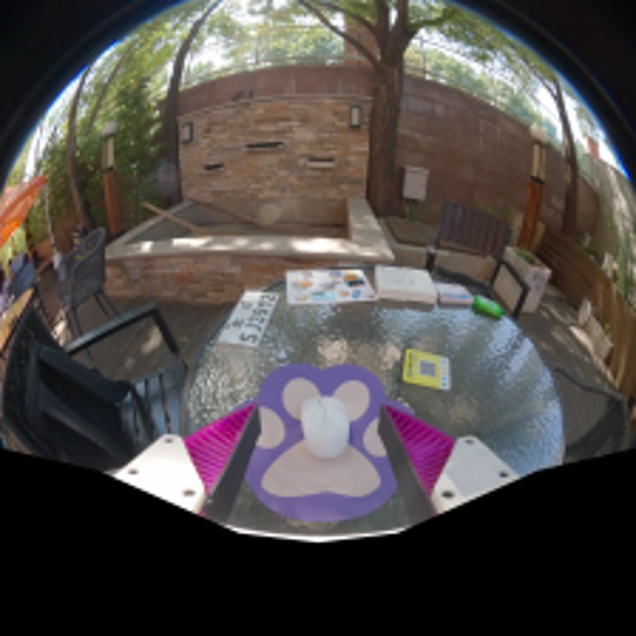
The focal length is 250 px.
Q1. Which of the point at (288, 191) and the point at (367, 356) is at the greater distance from the camera? Reply in plain English.
A1. Looking at the point at (288, 191) and the point at (367, 356), the one further back is the point at (288, 191).

Q2. Compute the depth difference, the point at (305, 325) minus the point at (344, 498). Reply in plain English.
A2. The front-to-back separation from the point at (344, 498) back to the point at (305, 325) is 25.6 centimeters.

Q3. From the camera, how far is the point at (171, 364)? Reply in plain English.
A3. The depth at the point at (171, 364) is 76.4 centimeters.

